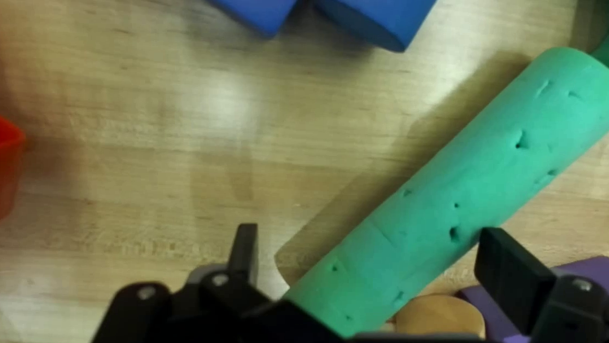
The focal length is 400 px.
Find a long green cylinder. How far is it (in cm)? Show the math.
Location: (562, 104)
Endpoints: (429, 162), (485, 226)
Span in pixels = √((485 − 429)² + (226 − 162)²) = 85 px
Real span ≈ 3.1 cm
Distance from the camera = focal length × real span / span in pixels = 400 × 3.1 / 85 = 14.6 cm
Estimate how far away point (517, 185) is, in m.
0.143
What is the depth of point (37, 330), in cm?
19.5
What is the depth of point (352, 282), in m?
0.158
